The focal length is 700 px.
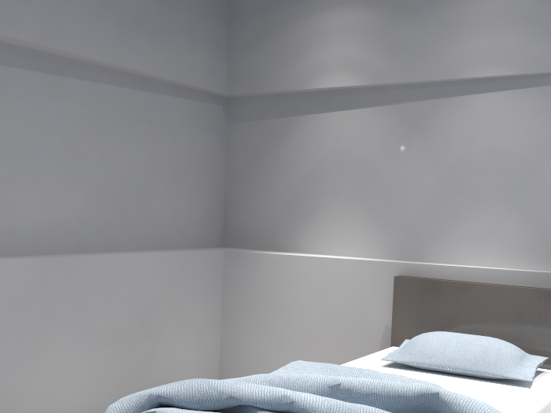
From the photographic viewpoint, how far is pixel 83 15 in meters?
3.80

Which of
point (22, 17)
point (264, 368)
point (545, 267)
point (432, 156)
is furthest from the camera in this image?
point (264, 368)

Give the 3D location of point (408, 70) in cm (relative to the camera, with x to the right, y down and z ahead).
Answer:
(81, -84, 427)

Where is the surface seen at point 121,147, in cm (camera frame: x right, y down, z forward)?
(-94, -36, 424)

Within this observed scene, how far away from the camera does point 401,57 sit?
4.29 meters

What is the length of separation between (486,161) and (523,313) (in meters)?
0.90

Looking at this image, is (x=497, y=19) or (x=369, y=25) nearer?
(x=497, y=19)

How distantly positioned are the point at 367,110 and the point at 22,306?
7.82 feet

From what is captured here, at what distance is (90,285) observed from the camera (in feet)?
12.6

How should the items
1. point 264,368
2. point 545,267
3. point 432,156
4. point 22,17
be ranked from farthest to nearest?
1. point 264,368
2. point 432,156
3. point 545,267
4. point 22,17

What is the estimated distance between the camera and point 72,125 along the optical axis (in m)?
3.92

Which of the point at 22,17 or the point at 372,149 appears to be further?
the point at 372,149

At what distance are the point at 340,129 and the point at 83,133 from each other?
1646mm

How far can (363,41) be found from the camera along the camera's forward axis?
4.42 m

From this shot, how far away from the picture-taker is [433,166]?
167 inches

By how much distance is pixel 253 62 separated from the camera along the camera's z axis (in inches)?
191

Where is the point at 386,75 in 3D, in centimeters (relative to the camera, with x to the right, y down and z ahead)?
(69, -82, 434)

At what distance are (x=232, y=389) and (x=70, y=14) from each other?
2.33 m

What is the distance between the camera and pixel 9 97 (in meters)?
3.58

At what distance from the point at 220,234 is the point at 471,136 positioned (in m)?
1.93

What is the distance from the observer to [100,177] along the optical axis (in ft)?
13.5

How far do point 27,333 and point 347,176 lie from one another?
2.17 meters

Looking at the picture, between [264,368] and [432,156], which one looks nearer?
[432,156]
